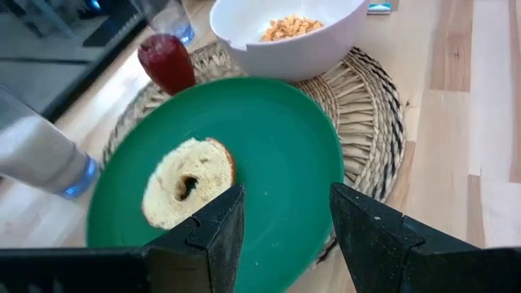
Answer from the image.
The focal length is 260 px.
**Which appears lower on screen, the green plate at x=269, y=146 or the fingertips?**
The fingertips are lower in the picture.

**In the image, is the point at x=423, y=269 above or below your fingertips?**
The point at x=423, y=269 appears below the fingertips in the image.

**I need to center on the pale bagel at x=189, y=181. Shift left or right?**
Left, that's it.

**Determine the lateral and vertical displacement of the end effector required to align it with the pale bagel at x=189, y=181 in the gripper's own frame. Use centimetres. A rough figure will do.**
Move the gripper 9 centimetres left and 7 centimetres down.

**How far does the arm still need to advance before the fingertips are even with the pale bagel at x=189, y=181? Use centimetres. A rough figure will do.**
Estimated 15 centimetres.

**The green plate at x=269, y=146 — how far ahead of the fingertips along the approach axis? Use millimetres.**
Roughly 175 millimetres.

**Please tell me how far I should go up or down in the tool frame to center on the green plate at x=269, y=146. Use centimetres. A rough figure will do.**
Move the gripper 4 centimetres down.

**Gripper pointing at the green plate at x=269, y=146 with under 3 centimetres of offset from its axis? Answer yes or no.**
no

